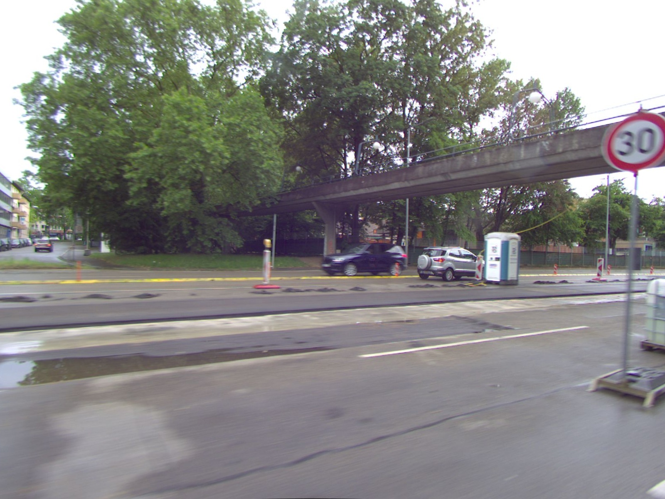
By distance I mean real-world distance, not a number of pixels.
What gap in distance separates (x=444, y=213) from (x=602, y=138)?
108 ft

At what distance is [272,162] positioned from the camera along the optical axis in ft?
83.1

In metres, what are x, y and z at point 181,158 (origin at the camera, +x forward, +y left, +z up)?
(22.91, 8.56, 4.97)

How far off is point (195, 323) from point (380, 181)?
1821cm

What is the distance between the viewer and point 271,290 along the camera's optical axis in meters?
12.5

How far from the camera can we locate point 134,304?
906cm

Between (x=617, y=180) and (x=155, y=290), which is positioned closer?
(x=155, y=290)

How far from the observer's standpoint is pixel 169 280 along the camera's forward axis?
14.6 m

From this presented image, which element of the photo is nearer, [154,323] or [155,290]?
[154,323]

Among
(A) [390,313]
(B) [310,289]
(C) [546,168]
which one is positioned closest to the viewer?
(A) [390,313]

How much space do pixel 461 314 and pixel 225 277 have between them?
32.8 ft

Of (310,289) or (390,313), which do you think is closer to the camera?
(390,313)

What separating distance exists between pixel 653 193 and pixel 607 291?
6510cm

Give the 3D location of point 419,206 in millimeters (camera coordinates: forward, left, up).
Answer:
(32770, -6900, 3299)

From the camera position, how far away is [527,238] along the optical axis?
1693 inches

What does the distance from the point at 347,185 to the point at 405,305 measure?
17040mm

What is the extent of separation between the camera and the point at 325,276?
1825cm

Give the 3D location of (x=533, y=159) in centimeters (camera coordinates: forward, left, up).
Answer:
(1682, -803, 346)

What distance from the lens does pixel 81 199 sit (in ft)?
109

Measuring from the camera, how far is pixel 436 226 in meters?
38.3

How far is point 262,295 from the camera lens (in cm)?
1124

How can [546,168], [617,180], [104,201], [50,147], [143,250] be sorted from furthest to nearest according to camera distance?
1. [617,180]
2. [143,250]
3. [104,201]
4. [50,147]
5. [546,168]

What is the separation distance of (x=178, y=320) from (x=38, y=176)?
2419cm
